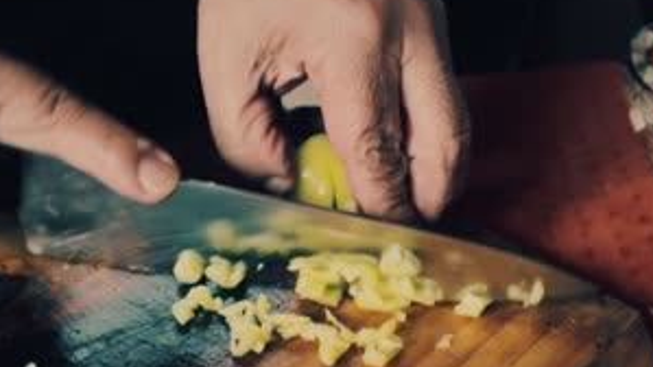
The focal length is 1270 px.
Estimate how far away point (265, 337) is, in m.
0.411
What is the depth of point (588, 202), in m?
0.487
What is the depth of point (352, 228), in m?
0.430
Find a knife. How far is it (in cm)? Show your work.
Position in the image: (243, 230)
Endpoints: (20, 208), (592, 287)
Apparent size = √((592 − 20)² + (287 − 208)²) = 577 px
Actual size ≈ 20.0 cm
Distance = focal length × actual size / apparent size = 1270 × 20.0 / 577 = 44.0 cm
